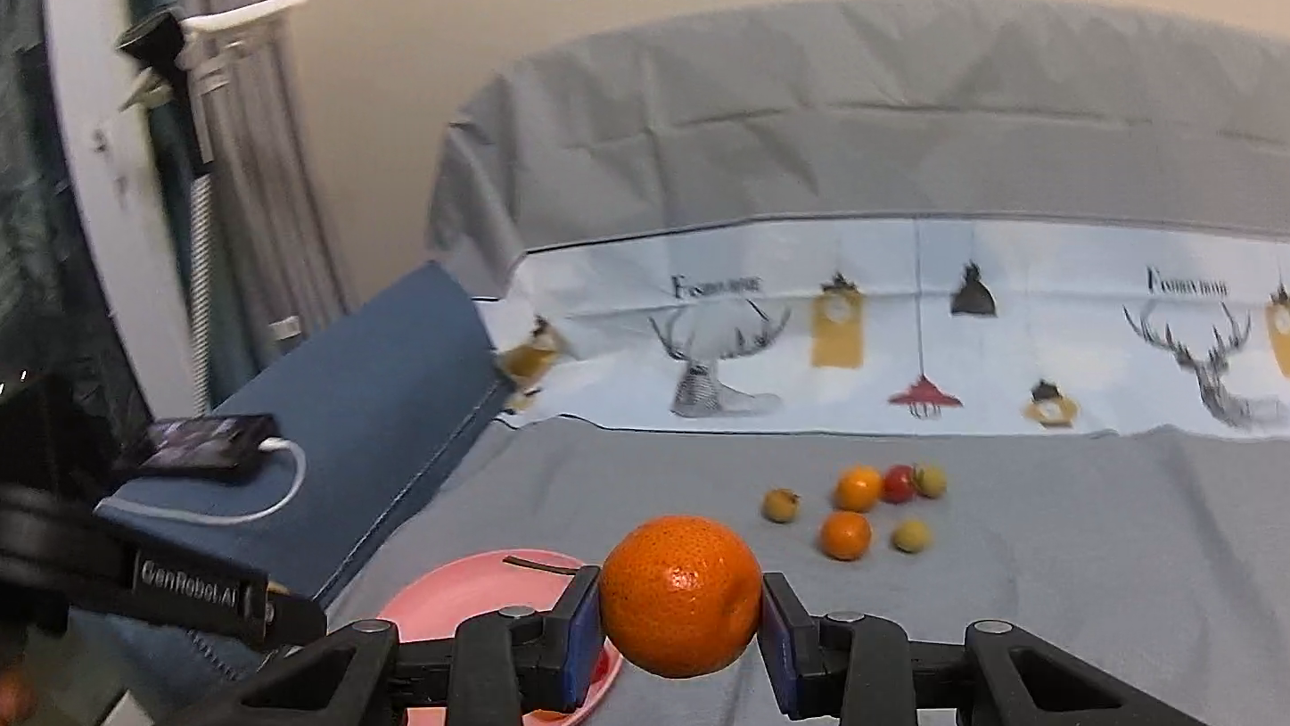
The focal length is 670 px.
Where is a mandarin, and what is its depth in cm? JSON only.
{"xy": [682, 581], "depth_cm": 12.3}
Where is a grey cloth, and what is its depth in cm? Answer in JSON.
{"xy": [1232, 578], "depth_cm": 37.4}
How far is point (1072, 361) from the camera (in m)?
0.664
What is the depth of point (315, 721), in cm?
6.3
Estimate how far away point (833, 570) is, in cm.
49.0
